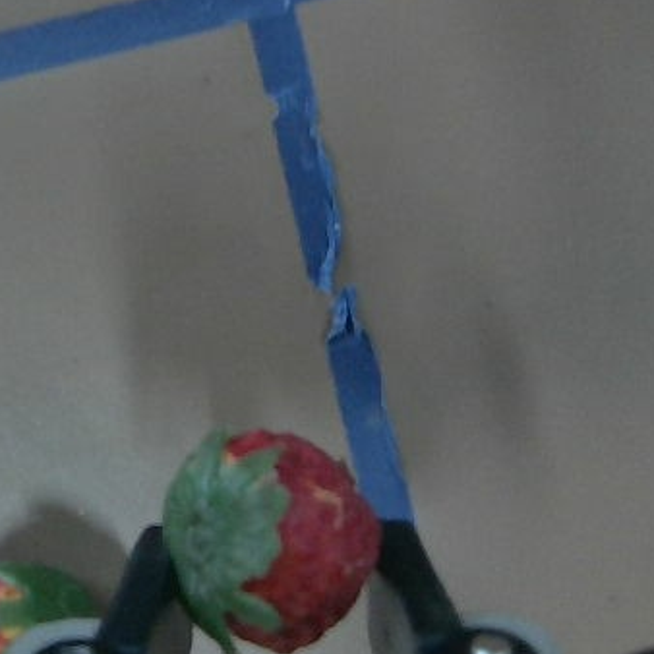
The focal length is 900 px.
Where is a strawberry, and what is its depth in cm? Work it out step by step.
Location: (271, 533)
Edges: (187, 461), (342, 615)
Apparent size = √((342 - 187)² + (615 - 461)²) = 218 px
Physical size ≈ 3.0 cm
Distance from the camera = focal length × physical size / apparent size = 900 × 3.0 / 218 = 12.4 cm
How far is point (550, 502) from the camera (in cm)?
18.4
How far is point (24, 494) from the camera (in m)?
0.188
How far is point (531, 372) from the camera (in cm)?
18.4
